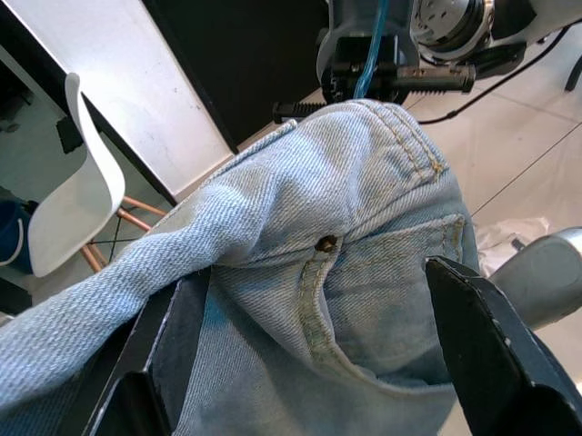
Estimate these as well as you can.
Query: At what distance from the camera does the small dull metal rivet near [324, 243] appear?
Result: about 4.3 inches
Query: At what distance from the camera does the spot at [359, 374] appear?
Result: about 4.7 inches
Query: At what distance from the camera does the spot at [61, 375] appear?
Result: about 2.6 inches
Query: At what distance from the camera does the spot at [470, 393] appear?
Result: about 3.2 inches
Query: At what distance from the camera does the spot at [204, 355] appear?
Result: about 4.4 inches
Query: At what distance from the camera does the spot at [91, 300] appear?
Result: about 2.7 inches
